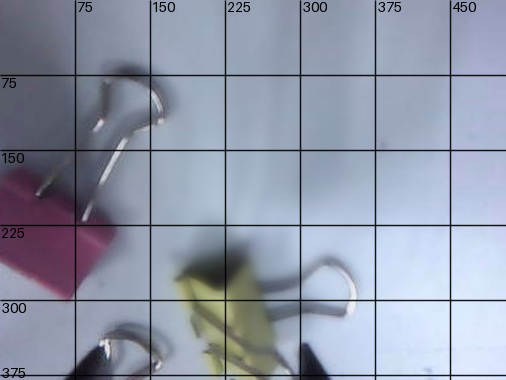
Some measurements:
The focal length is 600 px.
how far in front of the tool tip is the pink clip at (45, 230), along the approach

About 0.033 m.

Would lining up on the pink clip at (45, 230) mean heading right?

no

